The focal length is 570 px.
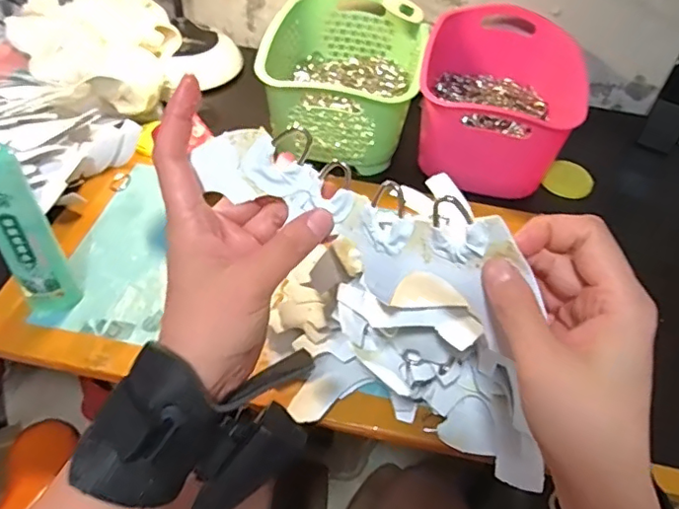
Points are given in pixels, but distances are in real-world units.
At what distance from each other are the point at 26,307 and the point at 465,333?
43.8 cm

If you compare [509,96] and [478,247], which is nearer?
[478,247]

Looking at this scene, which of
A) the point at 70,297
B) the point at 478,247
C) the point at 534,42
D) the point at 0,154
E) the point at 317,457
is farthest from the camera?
the point at 317,457

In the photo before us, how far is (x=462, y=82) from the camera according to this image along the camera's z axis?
0.822m

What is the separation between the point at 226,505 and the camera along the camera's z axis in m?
0.316

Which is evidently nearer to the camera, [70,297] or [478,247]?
[478,247]

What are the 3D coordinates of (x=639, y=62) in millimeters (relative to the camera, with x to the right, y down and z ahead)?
(434, -278, 807)

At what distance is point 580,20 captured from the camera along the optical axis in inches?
30.72

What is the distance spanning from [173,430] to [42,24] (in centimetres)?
59.6

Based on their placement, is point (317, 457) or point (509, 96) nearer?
point (509, 96)

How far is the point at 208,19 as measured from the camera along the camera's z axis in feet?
2.959

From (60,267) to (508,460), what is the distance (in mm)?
447

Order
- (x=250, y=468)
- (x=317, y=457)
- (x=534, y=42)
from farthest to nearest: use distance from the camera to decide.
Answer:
(x=317, y=457) → (x=534, y=42) → (x=250, y=468)

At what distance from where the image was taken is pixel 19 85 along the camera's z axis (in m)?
0.670

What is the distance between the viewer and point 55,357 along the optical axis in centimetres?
53.4

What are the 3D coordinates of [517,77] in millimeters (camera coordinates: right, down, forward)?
(259, -258, 816)

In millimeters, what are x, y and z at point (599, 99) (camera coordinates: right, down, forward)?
(402, -240, 863)

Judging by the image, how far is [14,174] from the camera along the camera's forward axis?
46.8cm

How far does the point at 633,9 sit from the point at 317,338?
2.075ft

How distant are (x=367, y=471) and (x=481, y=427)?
859mm

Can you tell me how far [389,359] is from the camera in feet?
1.401

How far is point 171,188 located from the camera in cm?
29.7

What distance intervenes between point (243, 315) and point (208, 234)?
47mm
